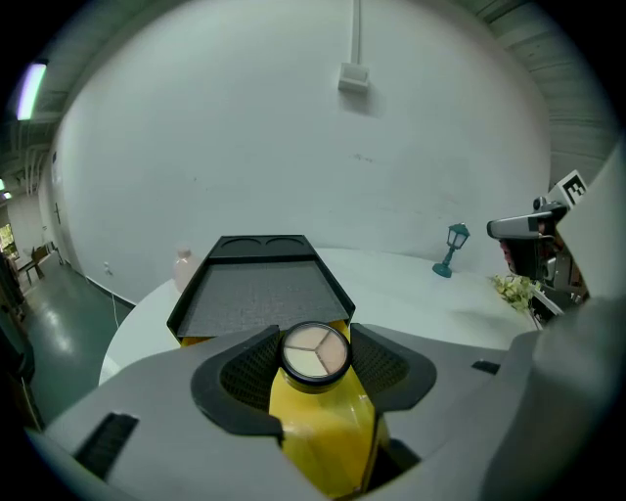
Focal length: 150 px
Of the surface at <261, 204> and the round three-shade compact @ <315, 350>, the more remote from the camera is the surface at <261, 204>.
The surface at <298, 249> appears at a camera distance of 0.305 m.
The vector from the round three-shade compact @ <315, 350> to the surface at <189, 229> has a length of 0.669 m.
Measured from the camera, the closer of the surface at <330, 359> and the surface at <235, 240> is the surface at <330, 359>.
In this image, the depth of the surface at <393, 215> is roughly 0.493 m.
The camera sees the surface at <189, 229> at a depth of 0.500 m.
